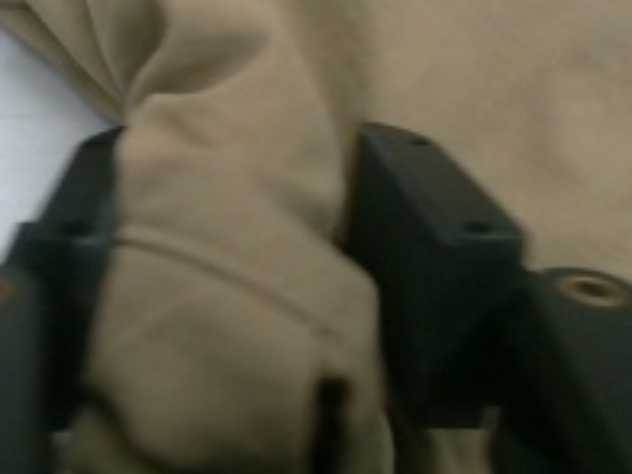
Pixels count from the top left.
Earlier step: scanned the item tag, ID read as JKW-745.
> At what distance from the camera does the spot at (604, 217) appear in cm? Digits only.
15.0
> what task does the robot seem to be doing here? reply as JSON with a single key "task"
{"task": "grasping or handling a piece of tan cloth"}
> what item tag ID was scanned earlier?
Tag ID JKW-745
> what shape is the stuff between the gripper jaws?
It's a rounded, bunched-up fold that bulges between the jaws.
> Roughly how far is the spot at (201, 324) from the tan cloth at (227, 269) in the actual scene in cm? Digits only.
0.7
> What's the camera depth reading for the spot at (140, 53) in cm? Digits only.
10.1
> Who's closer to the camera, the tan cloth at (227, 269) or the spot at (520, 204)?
tan cloth at (227, 269)
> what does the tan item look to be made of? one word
Fabric
